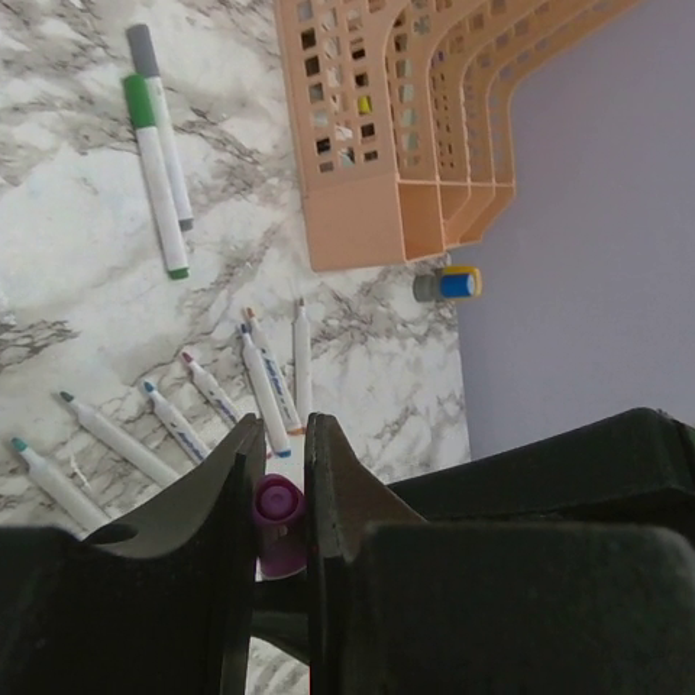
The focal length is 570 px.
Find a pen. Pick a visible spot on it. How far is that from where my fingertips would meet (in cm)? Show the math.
Where the fingertips would meet: pixel (286, 425), depth ≈ 14.9 cm
Pen: pixel (136, 90), depth ≈ 33.4 cm
Forward = object depth − fingertip depth = 33.4 − 14.9 = 18.5 cm
Right of the fingertips ≈ -9.8 cm
Down from the fingertips ≈ -17.5 cm
Distance = √(forward² + right² + down²) = √(18.5² + (-9.8)² + (-17.5)²) = 27.3 cm
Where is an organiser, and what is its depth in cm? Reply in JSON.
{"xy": [400, 90], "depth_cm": 49.3}
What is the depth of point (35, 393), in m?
0.29
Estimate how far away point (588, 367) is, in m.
0.71
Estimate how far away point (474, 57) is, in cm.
53.3
